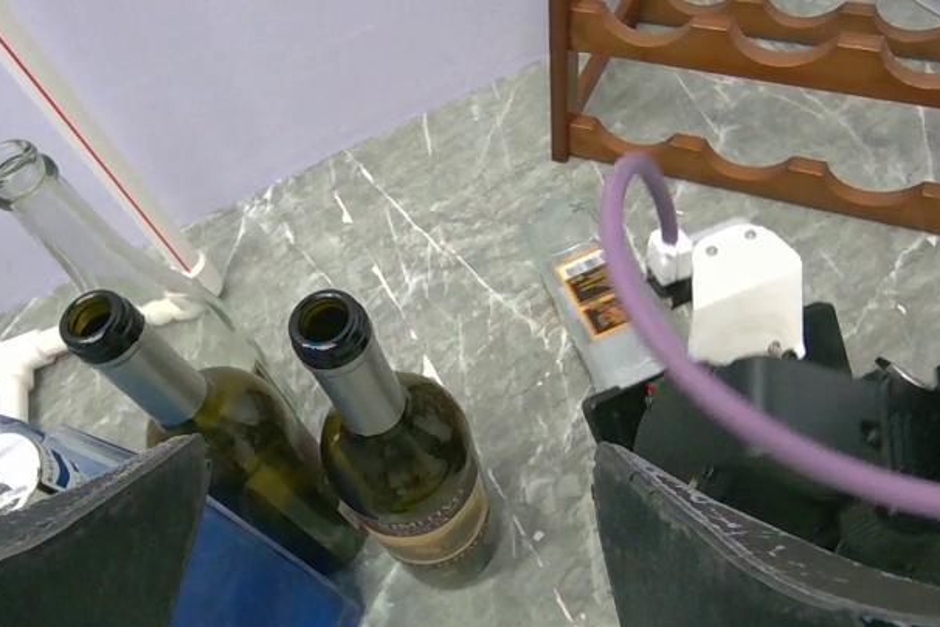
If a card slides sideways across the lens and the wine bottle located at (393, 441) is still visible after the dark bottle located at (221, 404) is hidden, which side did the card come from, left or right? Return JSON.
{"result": "left"}

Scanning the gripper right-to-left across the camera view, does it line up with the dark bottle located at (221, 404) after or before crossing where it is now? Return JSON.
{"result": "after"}

